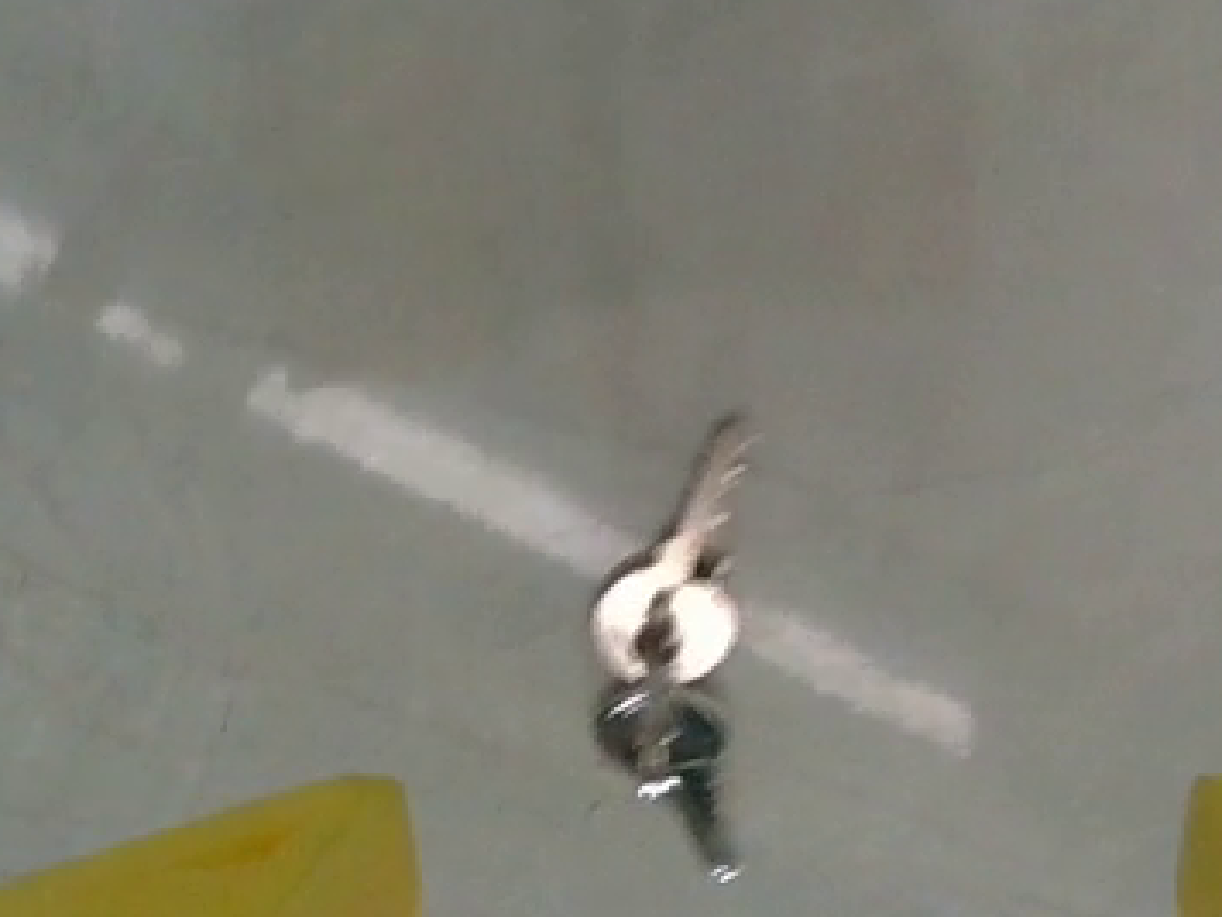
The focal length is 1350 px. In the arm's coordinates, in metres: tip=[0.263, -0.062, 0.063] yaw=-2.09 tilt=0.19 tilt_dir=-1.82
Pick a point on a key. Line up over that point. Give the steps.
Key: at (671, 626)
Where the gripper would land: (706, 502)
Error right in the image: about -0.005 m
Error up in the image: about -0.014 m
Image right, in the arm's axes = (cos(yaw), sin(yaw)) = (cos(-2.09), sin(-2.09)) = (-0.496, -0.868)
Image up, in the arm's axes = (-sin(yaw), cos(yaw)) = (0.868, -0.496)
Move = error right * image right + error up * image up = -0.005 * (-0.496, -0.868) + (-0.014) * (0.868, -0.496) = (-0.010, 0.011) m
Target = tip + move = (0.263, -0.062) + (-0.010, 0.011) = (0.253, -0.051) m
Distance to move = sqrt((-0.010)^2 + 0.011^2) = 0.015 m
Lined up to begin with (within 0.02 m)? 0.015 < 0.02, so yes
